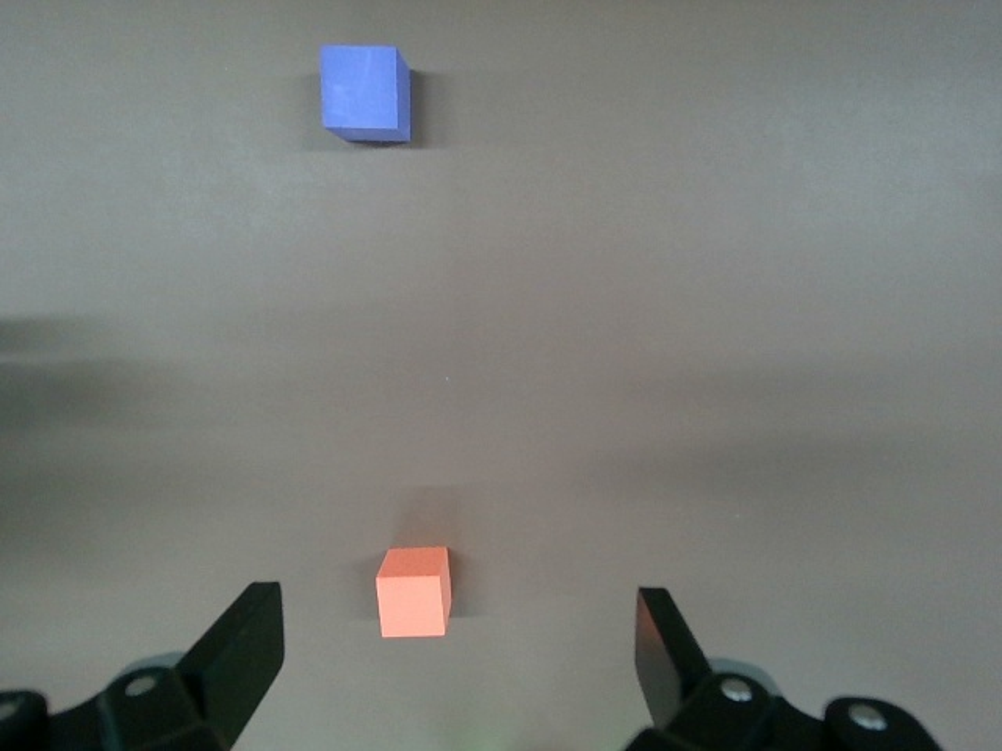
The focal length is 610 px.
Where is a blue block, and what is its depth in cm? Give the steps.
Position in the image: (364, 79)
Edge pixels: (321, 93), (409, 93)
Size in the image = 409 − 321 = 88 px
True size ≈ 7.0 cm
Distance from the camera = focal length × true size / size in the image = 610 × 7.0 / 88 = 48.5 cm
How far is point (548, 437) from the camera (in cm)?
59.0
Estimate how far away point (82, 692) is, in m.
0.66
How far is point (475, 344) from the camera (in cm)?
57.1
